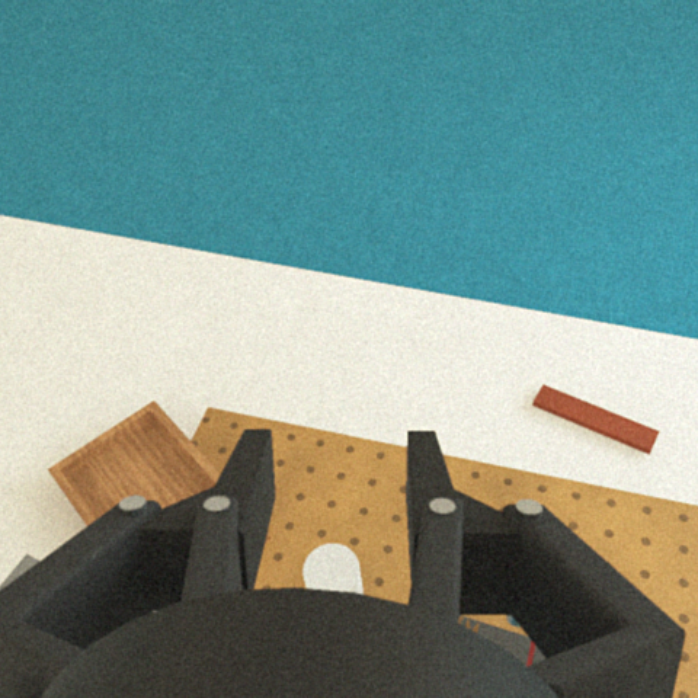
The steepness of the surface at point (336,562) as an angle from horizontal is 0 deg.
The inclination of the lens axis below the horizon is 49 deg.
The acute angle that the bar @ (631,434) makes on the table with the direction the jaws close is 31 deg.
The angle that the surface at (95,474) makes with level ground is 0 deg.
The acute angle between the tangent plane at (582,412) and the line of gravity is 88 deg.
